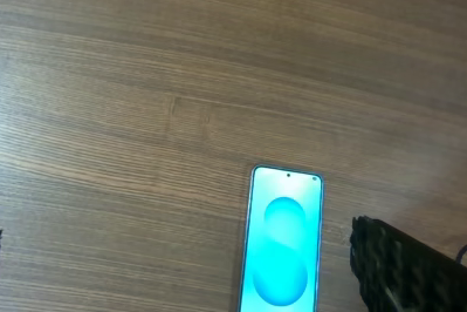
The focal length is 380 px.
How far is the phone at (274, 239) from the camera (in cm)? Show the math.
Actual span ≈ 6.8 cm
Edges: (246, 238), (318, 243)
Span in the image = √((318 − 246)² + (243 − 238)²) = 72 px
Depth = focal length × actual span ÷ span in the image = 380 × 6.8 ÷ 72 = 35.9 cm
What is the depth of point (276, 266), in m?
0.34
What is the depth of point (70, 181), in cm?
34.6
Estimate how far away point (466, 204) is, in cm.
38.7
